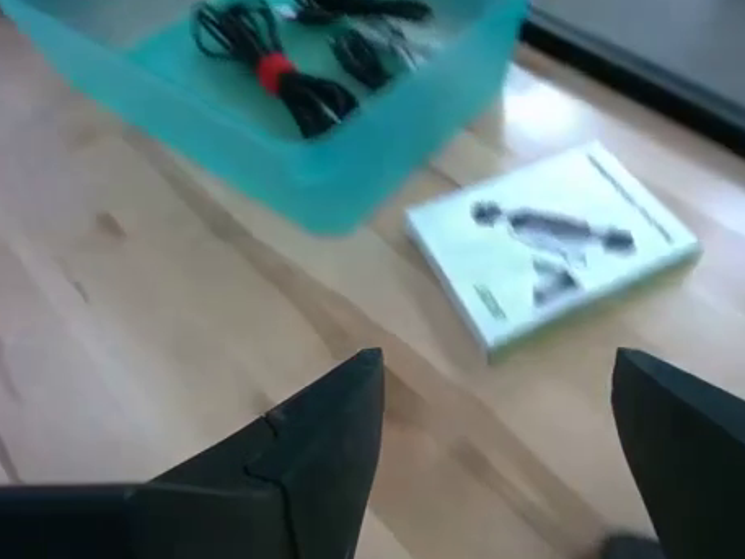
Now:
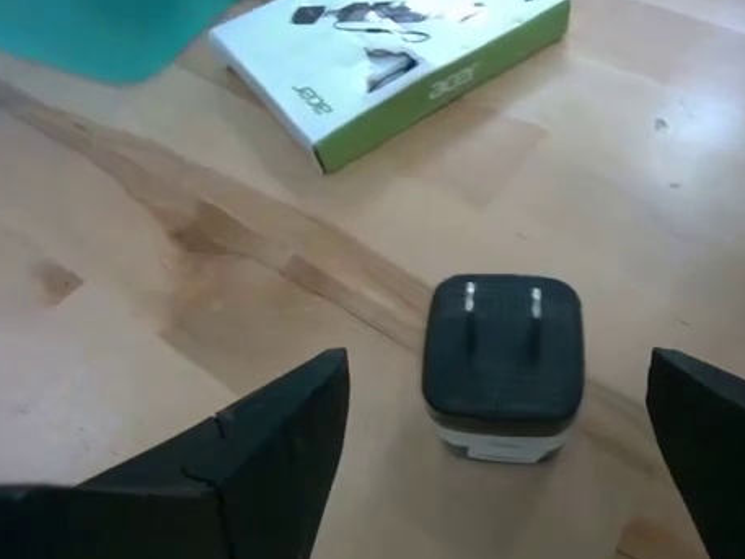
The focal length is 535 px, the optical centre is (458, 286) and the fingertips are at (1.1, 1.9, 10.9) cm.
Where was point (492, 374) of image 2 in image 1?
out of view
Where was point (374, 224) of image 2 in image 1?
[527, 420]
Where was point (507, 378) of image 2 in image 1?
out of view
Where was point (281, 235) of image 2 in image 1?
[452, 415]
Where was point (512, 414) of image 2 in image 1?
out of view
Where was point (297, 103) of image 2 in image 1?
[477, 302]
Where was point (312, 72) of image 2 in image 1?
[489, 275]
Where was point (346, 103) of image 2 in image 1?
[518, 312]
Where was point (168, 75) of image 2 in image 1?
[359, 235]
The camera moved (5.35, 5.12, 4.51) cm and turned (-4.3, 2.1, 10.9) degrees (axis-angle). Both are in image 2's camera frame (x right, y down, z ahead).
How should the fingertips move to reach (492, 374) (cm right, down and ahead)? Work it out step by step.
In image 1: out of view, so can't triangulate
Estimated depth ≈ 10.1 cm
Right of the camera = (x − centre x) × depth ÷ focal length = (492 − 458) × 10.1 ÷ 535 = 0.6 cm
Down from the camera = (y − centre y) × depth ÷ focal length = (374 − 286) × 10.1 ÷ 535 = 1.7 cm
From the fingertips = (right, down, depth) − fingertips = (0.6, 1.7, 10.1) − (1.1, 1.9, 10.9) = (-0.5, -0.2, -0.8) cm
Would closing now pinch that exact spot? yes
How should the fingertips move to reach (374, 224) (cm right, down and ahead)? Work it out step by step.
In image 1: (527, 420)
Lens distortion: small
Without the rotation = (527, 420) rotated by (4.3, -2.1, -10.9) degrees = (526, 365)
Shift in x = 526 − 374 = 152 px
Pixels from centre = 526 − 458 = 68 px
Depth = (focal length × move right − pixels from centre × move ahead) ÷ shift = (535 × 5.35 − 68 × 4.51) ÷ 152 = (2862.25 − 306.68) ÷ 152 = 2555.57 ÷ 152 = 16.8 cm
Right of the camera = (x − centre x) × depth ÷ focal length = (374 − 458) × 16.8 ÷ 535 = -2.6 cm
Down from the camera = (y − centre y) × depth ÷ focal length = (224 − 286) × 16.8 ÷ 535 = -1.9 cm
From the fingertips = (right, down, depth) − fingertips = (-2.6, -1.9, 16.8) − (1.1, 1.9, 10.9) = (-3.7, -3.8, 5.9) cm
Would closing now pinch that exact spot? no
